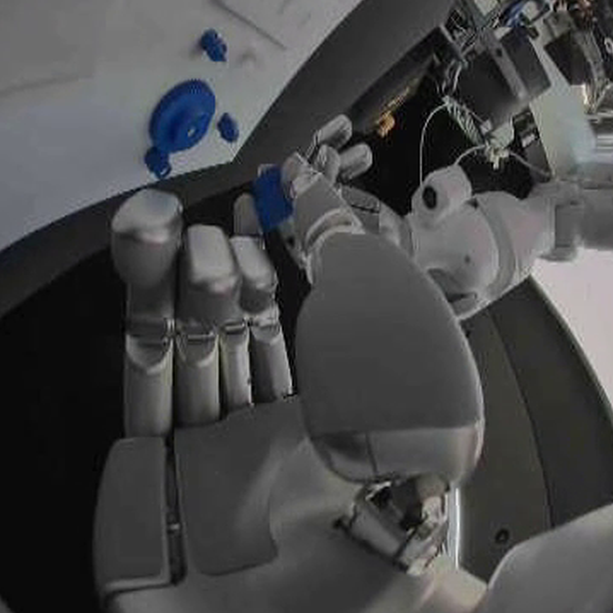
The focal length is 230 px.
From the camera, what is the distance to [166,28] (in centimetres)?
7.4

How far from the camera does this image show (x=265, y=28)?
120 millimetres

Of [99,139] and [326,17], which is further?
[326,17]

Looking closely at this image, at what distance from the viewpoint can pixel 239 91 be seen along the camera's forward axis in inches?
7.06

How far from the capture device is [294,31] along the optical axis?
146 millimetres

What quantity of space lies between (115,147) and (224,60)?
0.098 meters

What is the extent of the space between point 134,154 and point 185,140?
0.152ft

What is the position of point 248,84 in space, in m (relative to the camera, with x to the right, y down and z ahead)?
(-0.056, -0.175, 0.179)

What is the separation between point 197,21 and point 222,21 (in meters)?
0.021

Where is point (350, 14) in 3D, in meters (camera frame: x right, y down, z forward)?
(0.060, -0.273, 0.179)

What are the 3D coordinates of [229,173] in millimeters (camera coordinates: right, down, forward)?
(-136, -188, 363)

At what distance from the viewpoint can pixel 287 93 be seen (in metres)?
0.262

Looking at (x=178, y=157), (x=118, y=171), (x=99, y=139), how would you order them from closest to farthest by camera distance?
(x=99, y=139)
(x=118, y=171)
(x=178, y=157)

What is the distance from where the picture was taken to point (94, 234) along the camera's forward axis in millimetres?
179

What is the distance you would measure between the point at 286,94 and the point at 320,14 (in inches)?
5.04

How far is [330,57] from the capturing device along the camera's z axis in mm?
245

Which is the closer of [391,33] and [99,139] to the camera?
[99,139]

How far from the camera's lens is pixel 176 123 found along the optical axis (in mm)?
135

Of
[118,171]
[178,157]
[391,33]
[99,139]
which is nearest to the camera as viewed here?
[99,139]

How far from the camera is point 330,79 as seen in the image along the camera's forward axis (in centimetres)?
31.0

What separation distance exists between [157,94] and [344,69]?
1.096ft

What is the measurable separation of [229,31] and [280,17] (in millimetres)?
46
